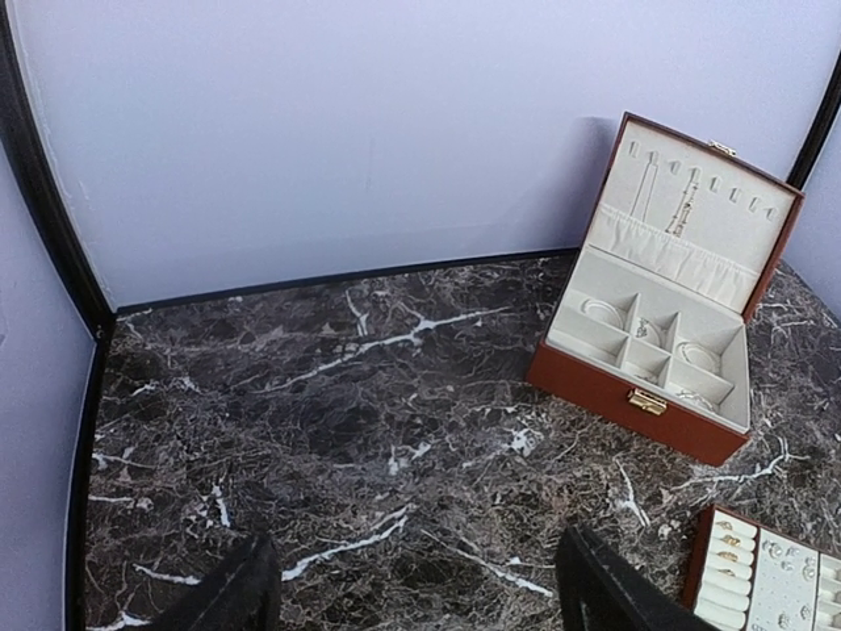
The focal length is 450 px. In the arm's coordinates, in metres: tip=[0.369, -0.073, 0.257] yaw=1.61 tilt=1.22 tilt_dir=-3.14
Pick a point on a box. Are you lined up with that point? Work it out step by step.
Box: pixel (644, 345)
Where the gripper would land if lowered vertically: below the picture
Error right in the picture: about 0.260 m
Error up in the picture: about 0.261 m
Picture right, in the arm's axes = (cos(yaw), sin(yaw)) = (cos(1.61), sin(1.61)) = (-0.039, 0.999)
Picture up, in the arm's axes = (-sin(yaw), cos(yaw)) = (-0.999, -0.039)
Move = error right * picture right + error up * picture up = 0.260 * (-0.039, 0.999) + 0.261 * (-0.999, -0.039) = (-0.271, 0.250) m
Target = tip + move = (0.369, -0.073) + (-0.271, 0.250) = (0.098, 0.177) m
Distance to move = sqrt((-0.271)^2 + 0.250^2) = 0.369 m
Lined up (within 0.02 m)? 0.369 >= 0.02, so no
